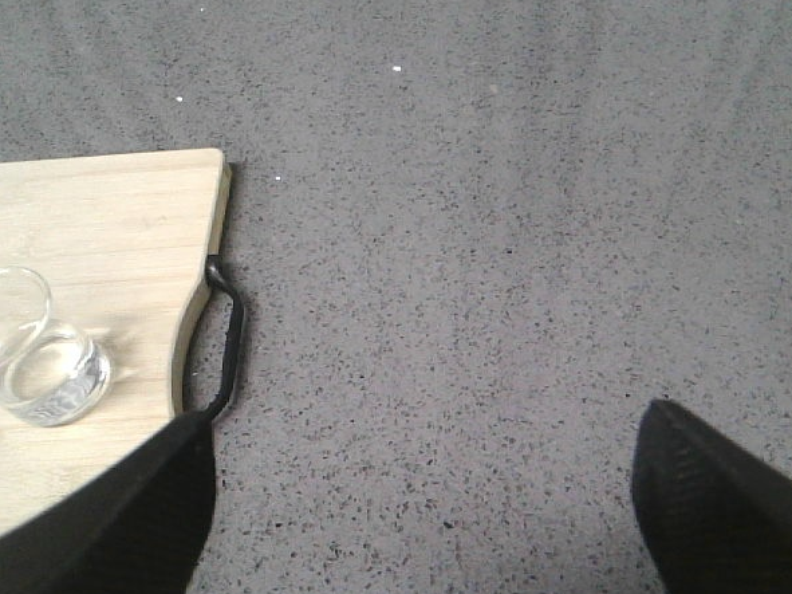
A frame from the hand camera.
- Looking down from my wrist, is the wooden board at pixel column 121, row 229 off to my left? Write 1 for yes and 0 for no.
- 1
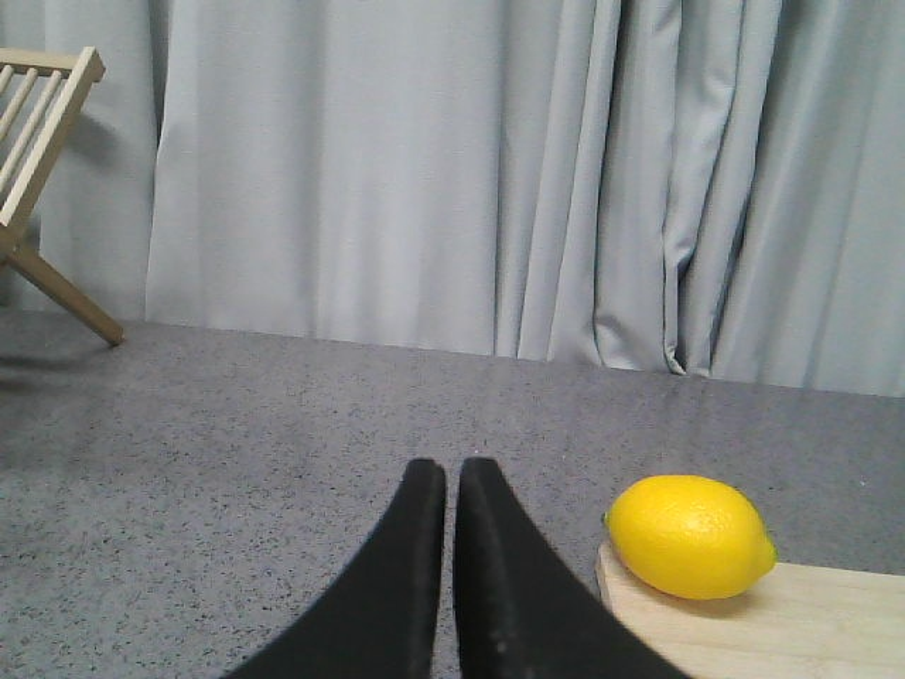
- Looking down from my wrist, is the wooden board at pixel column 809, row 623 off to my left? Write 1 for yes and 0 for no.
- 0
